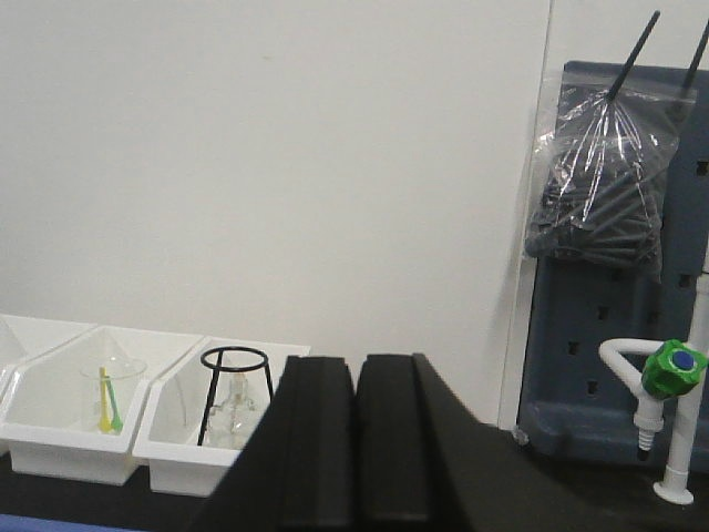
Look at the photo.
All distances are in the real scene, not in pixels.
distance between pixel x=415, y=246 and pixel x=583, y=37: 36.4 centimeters
distance between pixel x=52, y=340 and pixel x=28, y=134: 31.0 centimeters
distance between pixel x=172, y=324 and pixel x=273, y=225: 22.1 centimeters
pixel x=415, y=246 distance from viewpoint: 80.5 centimeters
